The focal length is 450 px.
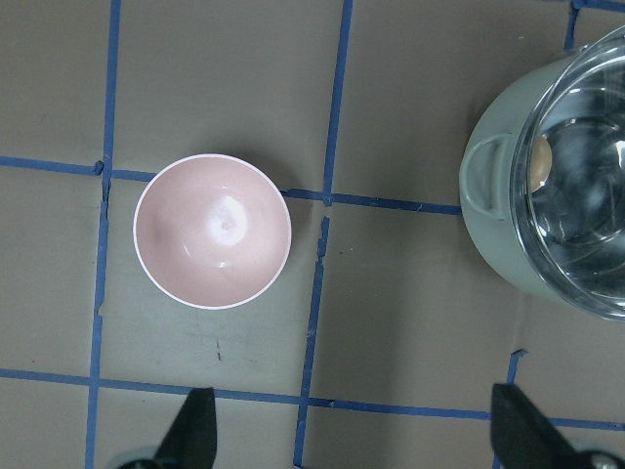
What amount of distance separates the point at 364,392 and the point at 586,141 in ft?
1.180

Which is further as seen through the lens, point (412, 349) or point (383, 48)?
point (412, 349)

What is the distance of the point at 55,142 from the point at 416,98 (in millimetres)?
390

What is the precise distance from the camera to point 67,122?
480mm

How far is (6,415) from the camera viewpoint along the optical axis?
51.7cm

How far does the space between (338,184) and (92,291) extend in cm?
29.8

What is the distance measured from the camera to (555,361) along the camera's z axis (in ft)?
1.747

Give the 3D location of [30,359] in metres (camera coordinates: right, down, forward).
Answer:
(-0.321, 0.139, 0.510)

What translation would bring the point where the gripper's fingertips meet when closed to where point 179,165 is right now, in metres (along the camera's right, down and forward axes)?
(-0.140, -0.124, 0.265)

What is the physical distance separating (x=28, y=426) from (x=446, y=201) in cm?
54.2

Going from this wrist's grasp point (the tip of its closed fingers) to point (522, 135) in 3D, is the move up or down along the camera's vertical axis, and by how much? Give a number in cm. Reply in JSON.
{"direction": "up", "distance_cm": 13.9}

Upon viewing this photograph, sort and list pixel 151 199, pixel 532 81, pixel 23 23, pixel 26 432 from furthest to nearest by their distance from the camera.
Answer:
pixel 26 432
pixel 23 23
pixel 151 199
pixel 532 81

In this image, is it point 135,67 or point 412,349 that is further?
point 412,349

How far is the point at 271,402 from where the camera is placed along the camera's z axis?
0.526 metres

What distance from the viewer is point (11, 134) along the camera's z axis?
47.9 centimetres

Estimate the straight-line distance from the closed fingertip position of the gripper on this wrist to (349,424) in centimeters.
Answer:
40.8

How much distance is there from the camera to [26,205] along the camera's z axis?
0.489 meters

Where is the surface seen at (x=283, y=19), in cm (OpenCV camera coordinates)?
(-3.3, -22.8, 47.6)

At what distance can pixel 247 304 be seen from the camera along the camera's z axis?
0.511 metres

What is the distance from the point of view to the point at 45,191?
1.601ft

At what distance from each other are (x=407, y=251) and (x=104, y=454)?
423 mm

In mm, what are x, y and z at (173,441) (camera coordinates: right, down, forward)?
(-36, 52, 115)

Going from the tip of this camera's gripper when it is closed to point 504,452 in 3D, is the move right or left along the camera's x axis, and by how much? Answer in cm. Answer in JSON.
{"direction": "right", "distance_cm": 4.5}

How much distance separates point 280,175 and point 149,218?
0.470ft

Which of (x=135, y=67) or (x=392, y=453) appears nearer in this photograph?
(x=135, y=67)

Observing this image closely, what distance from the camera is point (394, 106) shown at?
491 millimetres

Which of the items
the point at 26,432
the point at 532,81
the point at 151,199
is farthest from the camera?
the point at 26,432
